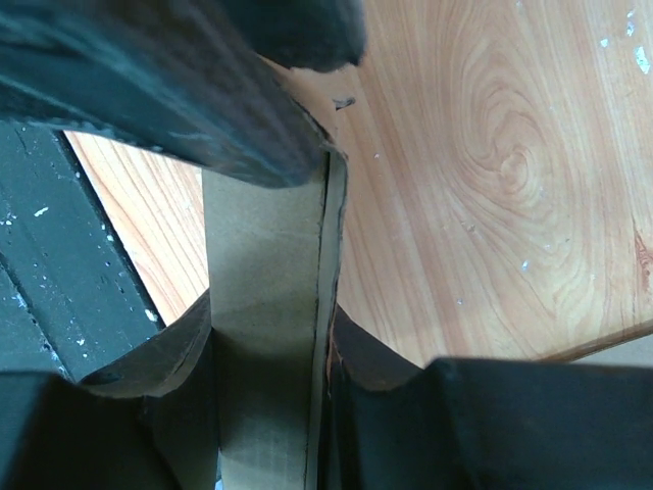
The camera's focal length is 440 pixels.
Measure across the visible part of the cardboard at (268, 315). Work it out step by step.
Physical span ~ 2.7 cm
Opposite edges: (211, 318), (332, 312)
Apparent span = sqrt((332 - 211)**2 + (318 - 312)**2) = 121 px
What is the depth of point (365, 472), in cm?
5.8
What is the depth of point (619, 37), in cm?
14.3
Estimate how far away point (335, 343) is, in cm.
9.1
